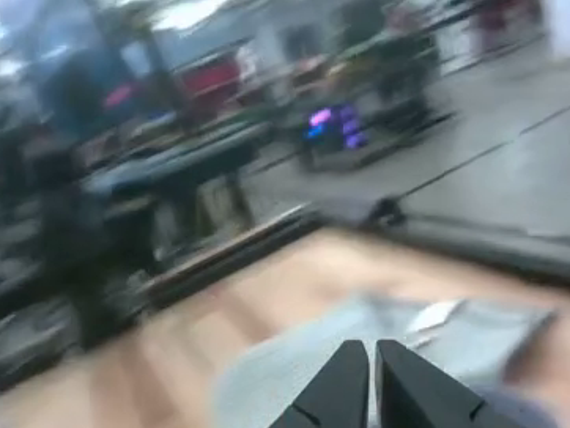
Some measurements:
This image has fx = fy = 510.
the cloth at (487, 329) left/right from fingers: 12.2 cm right
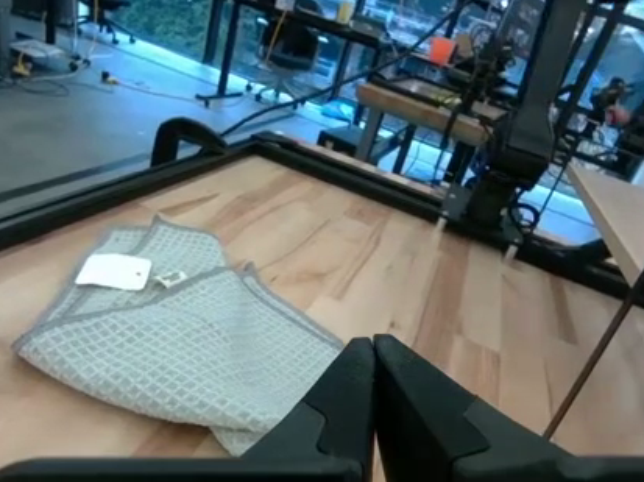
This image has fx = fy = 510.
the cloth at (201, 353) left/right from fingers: 8.7 cm left
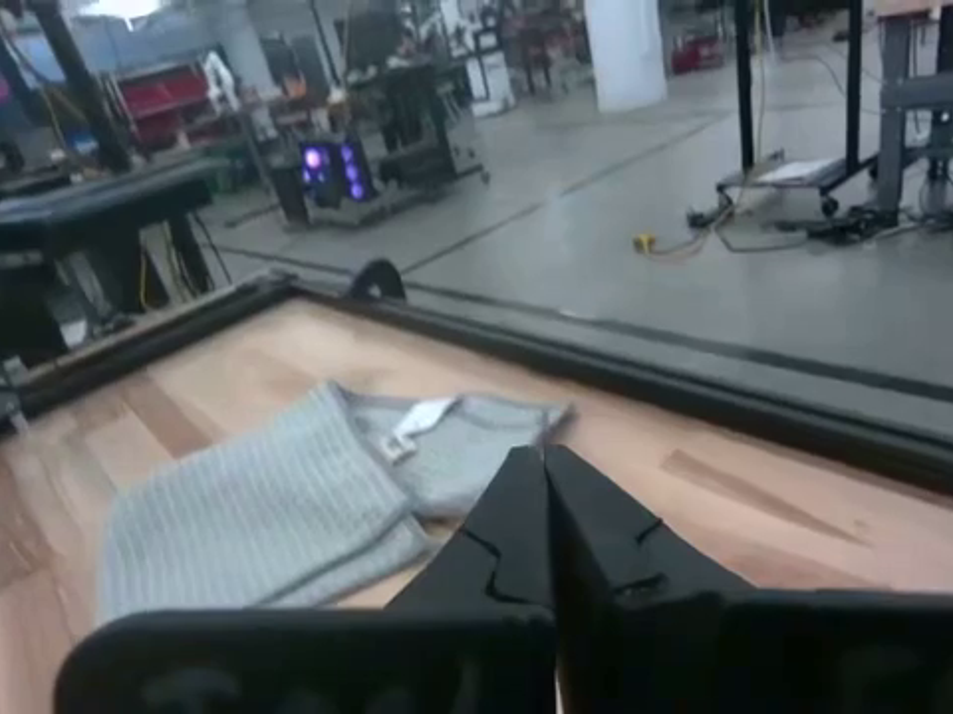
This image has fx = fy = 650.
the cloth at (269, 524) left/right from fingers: 12.6 cm left
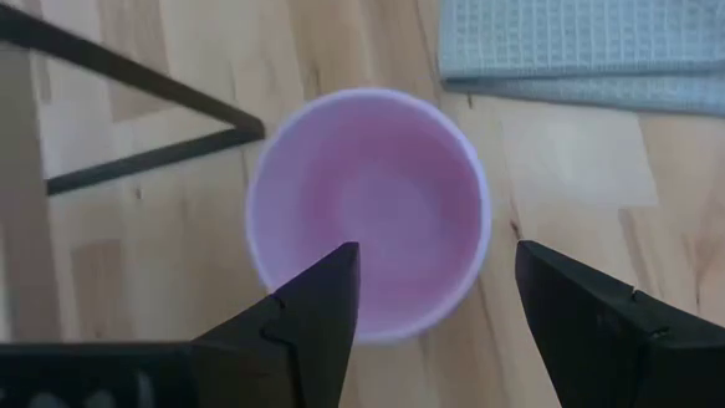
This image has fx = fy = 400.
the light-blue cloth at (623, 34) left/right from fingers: 10.6 cm right
